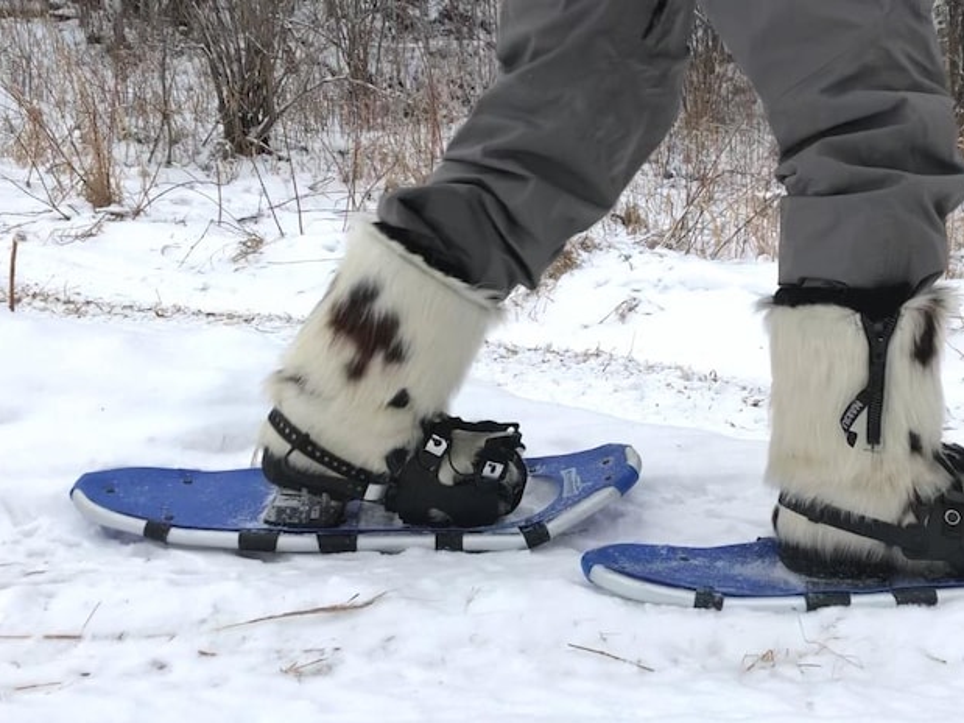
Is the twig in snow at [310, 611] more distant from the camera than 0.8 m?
yes
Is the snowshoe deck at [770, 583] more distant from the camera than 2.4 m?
no
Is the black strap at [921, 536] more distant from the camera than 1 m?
yes
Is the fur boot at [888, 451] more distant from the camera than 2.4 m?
no
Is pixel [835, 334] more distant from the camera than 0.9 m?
yes
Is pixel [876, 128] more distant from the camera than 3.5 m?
no
